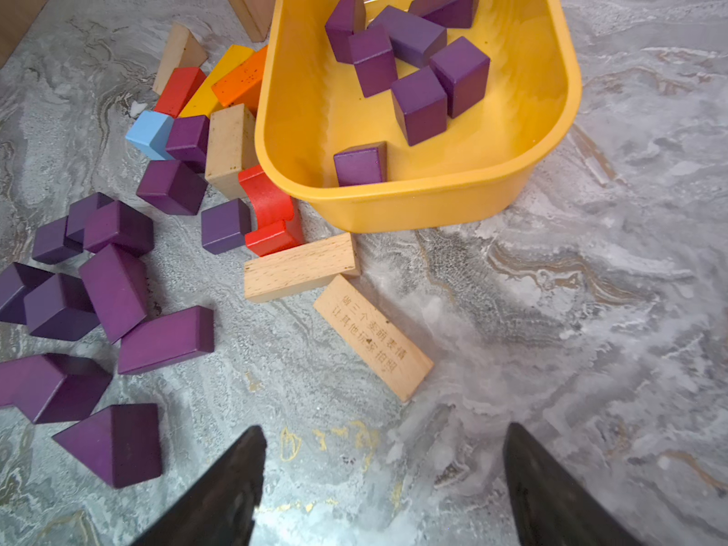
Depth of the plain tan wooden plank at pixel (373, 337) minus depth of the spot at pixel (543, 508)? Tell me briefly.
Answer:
Roughly 10.5cm farther from the camera.
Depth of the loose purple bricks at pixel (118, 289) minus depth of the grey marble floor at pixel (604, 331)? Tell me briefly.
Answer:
Roughly 6.4cm farther from the camera.
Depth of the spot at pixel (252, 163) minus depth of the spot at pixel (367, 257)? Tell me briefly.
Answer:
Roughly 3.1cm farther from the camera.
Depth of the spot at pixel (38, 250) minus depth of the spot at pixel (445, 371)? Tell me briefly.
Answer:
Roughly 9.3cm farther from the camera.
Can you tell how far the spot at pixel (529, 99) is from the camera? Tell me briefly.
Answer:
Close to 17.9cm.
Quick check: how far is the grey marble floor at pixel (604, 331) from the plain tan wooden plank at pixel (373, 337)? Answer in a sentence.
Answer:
That's roughly 12.3cm.
